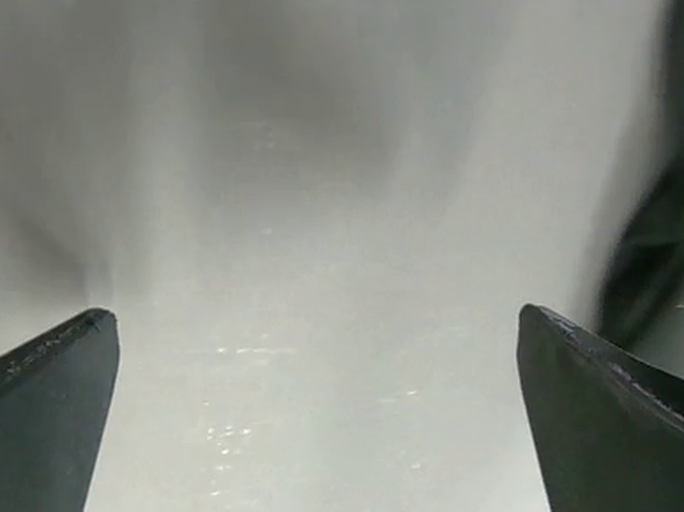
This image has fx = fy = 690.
Of the point at (683, 225) and the point at (99, 112), the more remote from the camera is the point at (683, 225).
The image puts the point at (248, 433) at a depth of 0.208 m.
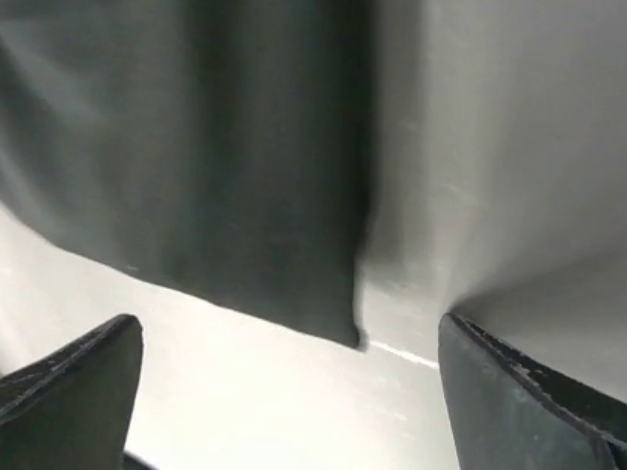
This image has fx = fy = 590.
Of the point at (327, 188) and the point at (573, 46), the more remote from the camera is the point at (327, 188).
The image puts the point at (274, 148) at a depth of 0.145 m.
